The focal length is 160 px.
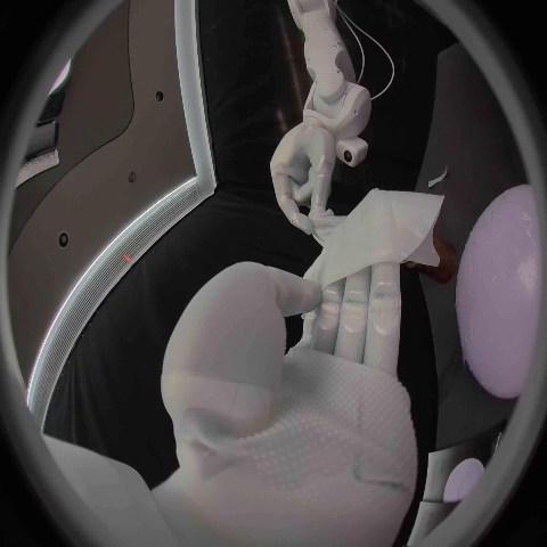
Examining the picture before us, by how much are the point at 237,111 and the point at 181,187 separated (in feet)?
2.401

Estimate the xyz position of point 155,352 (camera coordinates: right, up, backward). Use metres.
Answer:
(-0.561, -0.293, -0.562)

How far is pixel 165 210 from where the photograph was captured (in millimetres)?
1098

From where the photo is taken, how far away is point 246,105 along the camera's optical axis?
942mm

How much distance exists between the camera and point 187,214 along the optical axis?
127.0 cm

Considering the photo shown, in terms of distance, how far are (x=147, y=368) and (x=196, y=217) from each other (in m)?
1.039

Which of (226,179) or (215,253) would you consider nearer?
(215,253)

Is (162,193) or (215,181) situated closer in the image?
(162,193)

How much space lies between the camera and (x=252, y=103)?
3.005 ft

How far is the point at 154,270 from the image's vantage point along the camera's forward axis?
872mm

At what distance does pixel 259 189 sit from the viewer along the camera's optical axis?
1.350 metres

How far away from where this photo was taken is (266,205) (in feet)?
3.979

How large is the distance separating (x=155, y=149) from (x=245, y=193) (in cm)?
85.4

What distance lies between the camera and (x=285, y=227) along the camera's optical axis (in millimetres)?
1028

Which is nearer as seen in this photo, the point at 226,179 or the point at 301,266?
the point at 301,266

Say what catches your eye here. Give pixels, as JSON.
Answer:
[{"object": "sheet", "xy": [376, 234]}]

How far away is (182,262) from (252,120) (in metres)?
1.039

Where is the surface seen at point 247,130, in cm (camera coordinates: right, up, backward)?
(-23.1, 97.9, -107.8)
